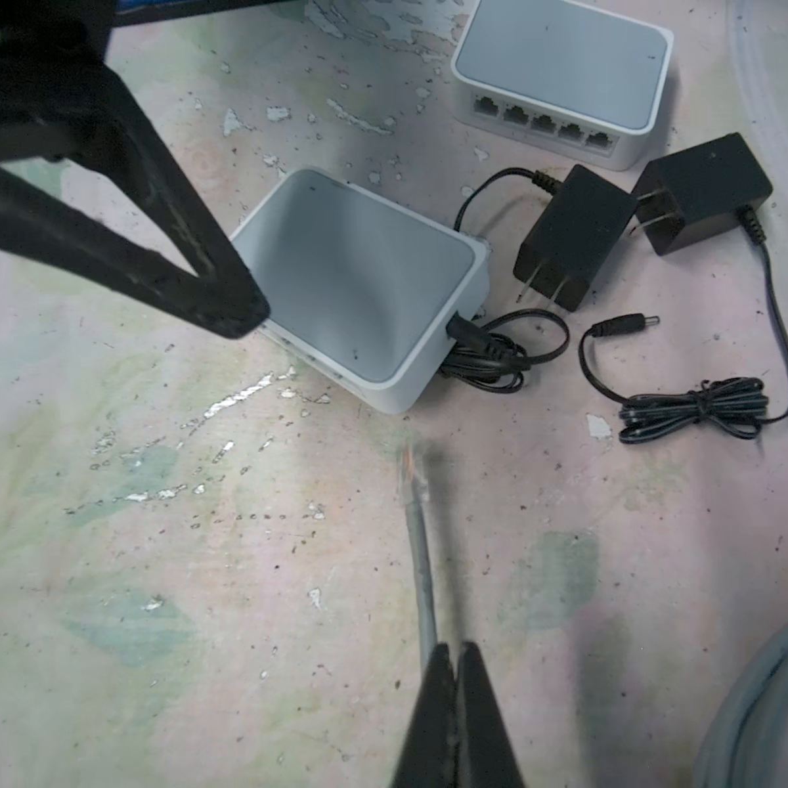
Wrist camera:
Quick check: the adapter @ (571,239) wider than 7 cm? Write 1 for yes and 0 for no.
0
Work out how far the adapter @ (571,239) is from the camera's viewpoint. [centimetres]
19.4 cm
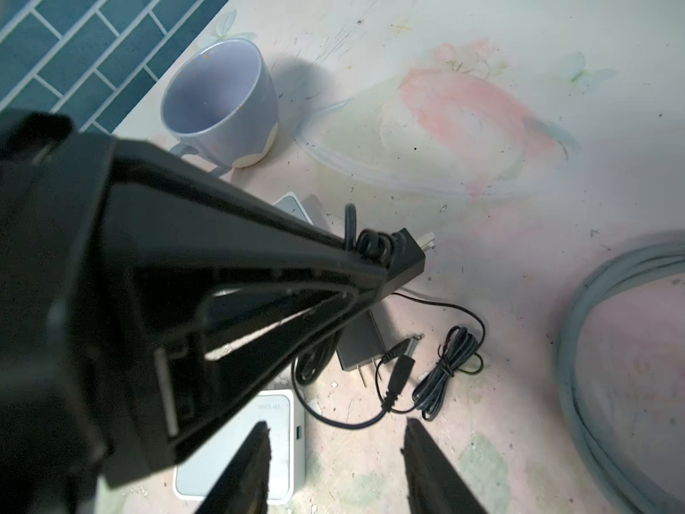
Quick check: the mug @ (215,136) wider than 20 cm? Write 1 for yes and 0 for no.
0
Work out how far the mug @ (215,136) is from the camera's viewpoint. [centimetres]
27.4 cm
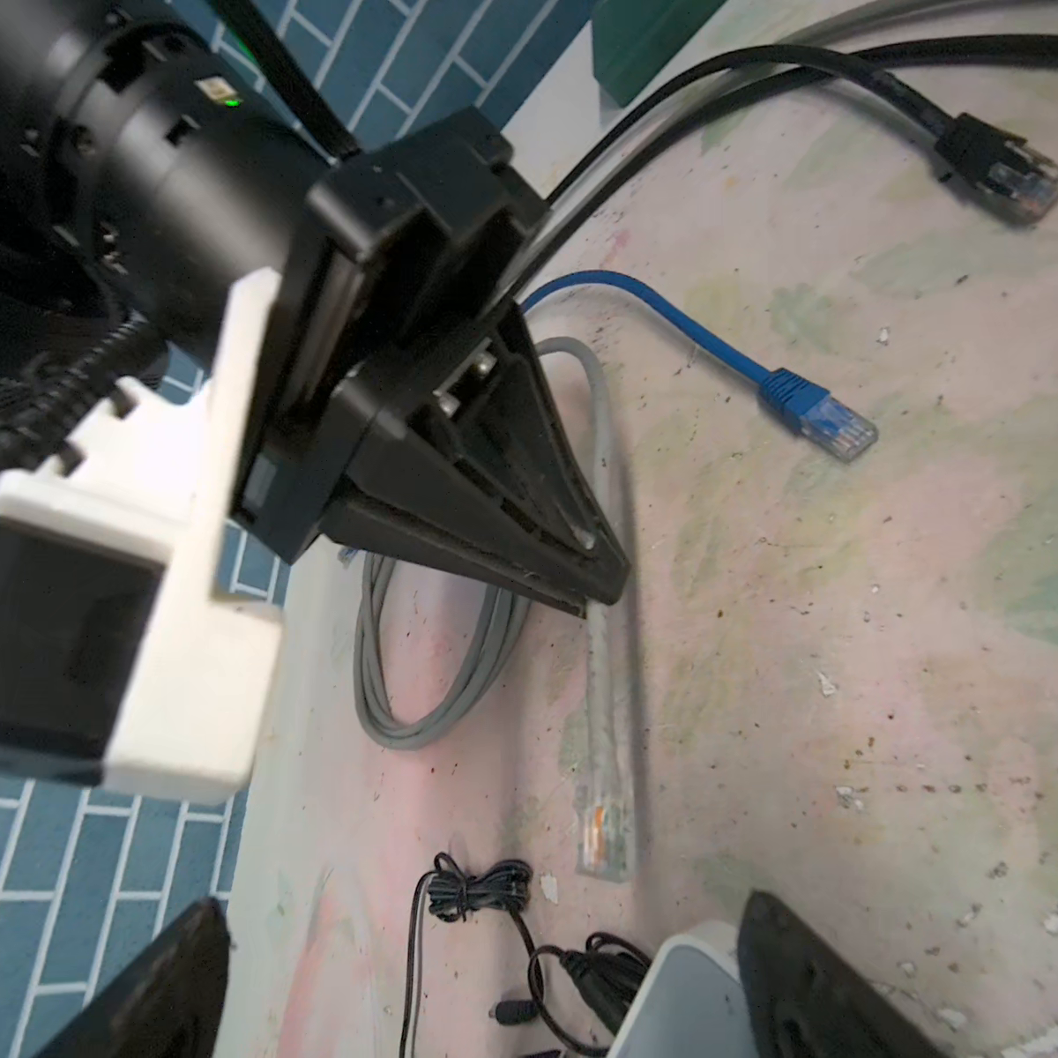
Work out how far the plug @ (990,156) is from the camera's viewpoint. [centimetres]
18.5 cm
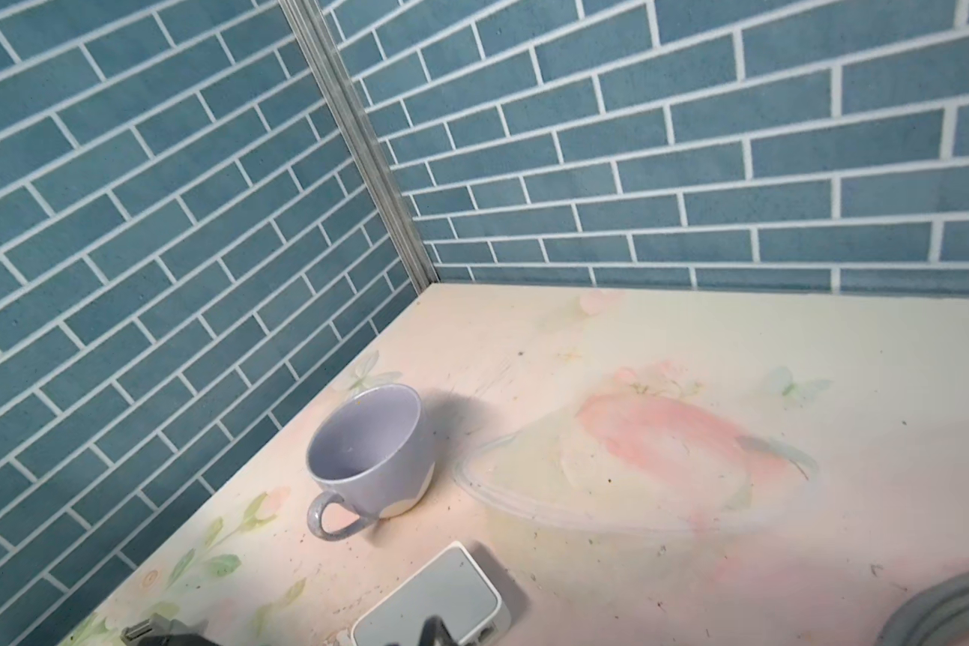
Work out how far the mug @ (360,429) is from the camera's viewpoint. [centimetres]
51.6 cm
